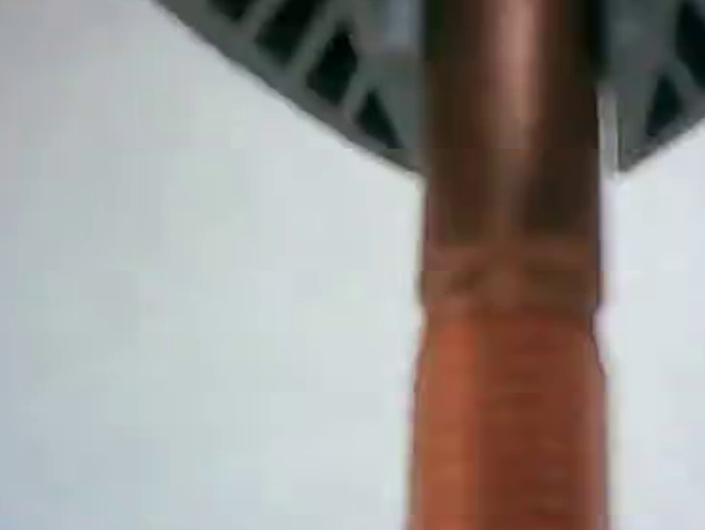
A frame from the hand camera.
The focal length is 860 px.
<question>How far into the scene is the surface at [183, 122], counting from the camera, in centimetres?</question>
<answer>17.8</answer>
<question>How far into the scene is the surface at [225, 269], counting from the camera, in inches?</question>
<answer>7.5</answer>
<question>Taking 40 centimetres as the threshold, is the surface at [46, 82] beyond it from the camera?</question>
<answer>No.</answer>
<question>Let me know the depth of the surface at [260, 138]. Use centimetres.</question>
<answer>18.0</answer>
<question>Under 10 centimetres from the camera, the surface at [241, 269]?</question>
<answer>No.</answer>
